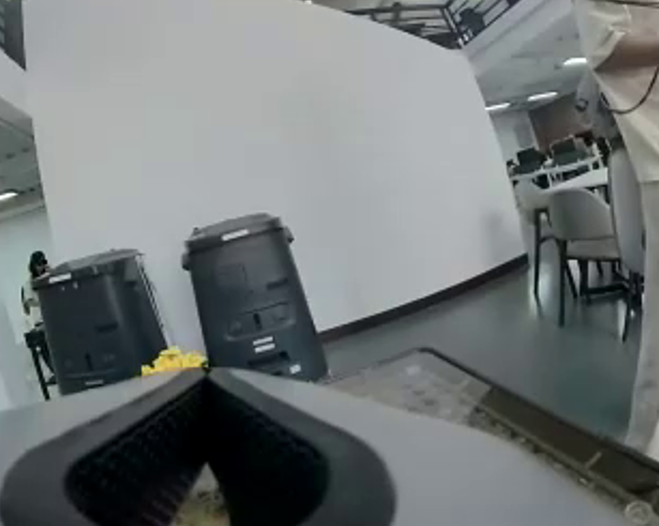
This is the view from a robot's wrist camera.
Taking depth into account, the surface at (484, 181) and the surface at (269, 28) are 2.22 metres apart.
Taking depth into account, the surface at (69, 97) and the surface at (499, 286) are 3.73 metres apart.
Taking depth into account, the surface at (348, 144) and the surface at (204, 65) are 1.23 metres apart.
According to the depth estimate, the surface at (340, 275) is 2.45 metres from the camera.
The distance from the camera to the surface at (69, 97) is 1.61 metres.
